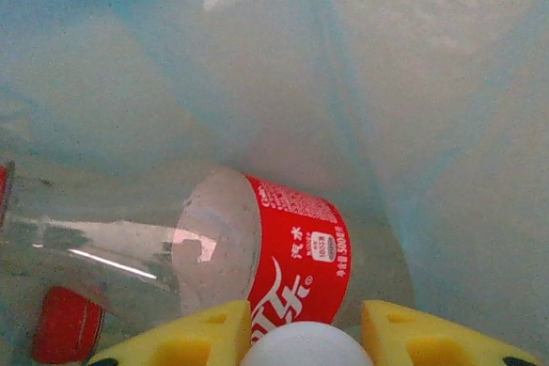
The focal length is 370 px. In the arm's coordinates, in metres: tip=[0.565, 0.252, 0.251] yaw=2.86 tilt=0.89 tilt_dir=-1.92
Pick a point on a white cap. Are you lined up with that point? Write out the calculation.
White cap: pixel (305, 361)
Where the gripper would land if it went straight down: (307, 318)
Gap right in the picture ≈ -0.002 m
Gap up in the picture ≈ -0.009 m
Picture right, in the arm's axes = (cos(yaw), sin(yaw)) = (cos(2.86), sin(2.86)) = (-0.961, 0.278)
Picture up, in the arm's axes = (-sin(yaw), cos(yaw)) = (-0.278, -0.961)
Move = gap right * picture right + gap up * picture up = -0.002 * (-0.961, 0.278) + (-0.009) * (-0.278, -0.961) = (0.004, 0.008) m
Goal = tip + move = (0.565, 0.252) + (0.004, 0.008) = (0.569, 0.260) m
Distance to move = sqrt(0.004^2 + 0.008^2) = 0.009 m
Lined up (within 0.02 m)? 0.009 < 0.02, so yes
